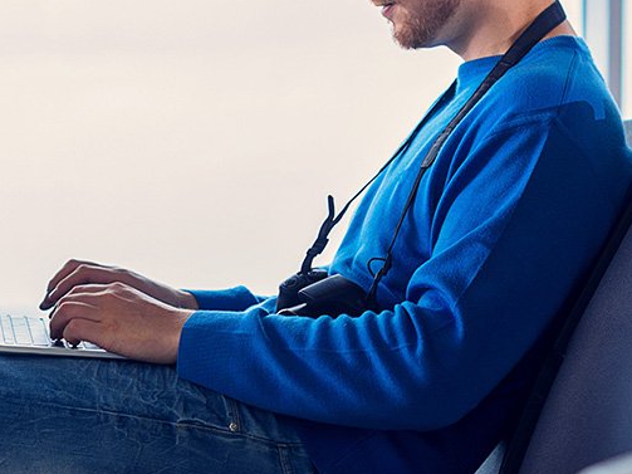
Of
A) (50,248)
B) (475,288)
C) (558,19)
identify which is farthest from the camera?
(50,248)

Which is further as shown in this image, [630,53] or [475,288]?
[630,53]

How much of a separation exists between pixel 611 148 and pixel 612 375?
28 centimetres

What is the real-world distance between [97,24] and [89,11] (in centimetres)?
3

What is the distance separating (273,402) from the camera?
5.38ft

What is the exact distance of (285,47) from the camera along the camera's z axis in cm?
332

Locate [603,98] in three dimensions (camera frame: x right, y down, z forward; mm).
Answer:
(300, -146, 1766)

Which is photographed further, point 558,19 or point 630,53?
point 630,53

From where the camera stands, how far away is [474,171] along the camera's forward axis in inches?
67.3

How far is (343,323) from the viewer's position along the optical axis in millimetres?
1645

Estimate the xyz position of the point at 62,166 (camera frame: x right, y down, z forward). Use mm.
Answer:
(-505, -140, 3209)

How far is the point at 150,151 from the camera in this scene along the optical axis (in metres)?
3.25

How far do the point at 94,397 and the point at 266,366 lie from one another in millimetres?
175

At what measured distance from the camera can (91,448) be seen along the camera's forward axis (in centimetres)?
159

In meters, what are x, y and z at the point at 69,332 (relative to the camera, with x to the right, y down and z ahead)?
(-0.26, 0.10, 1.68)

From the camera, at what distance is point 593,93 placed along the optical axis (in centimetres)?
175

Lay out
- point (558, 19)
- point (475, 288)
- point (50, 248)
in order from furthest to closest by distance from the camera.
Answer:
1. point (50, 248)
2. point (558, 19)
3. point (475, 288)

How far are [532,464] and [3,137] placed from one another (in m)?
1.77

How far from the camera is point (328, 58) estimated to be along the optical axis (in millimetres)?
3345

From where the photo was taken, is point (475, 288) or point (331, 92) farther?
point (331, 92)

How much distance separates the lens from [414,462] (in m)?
1.71

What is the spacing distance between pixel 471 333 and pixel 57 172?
1.74 metres

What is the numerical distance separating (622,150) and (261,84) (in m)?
1.60
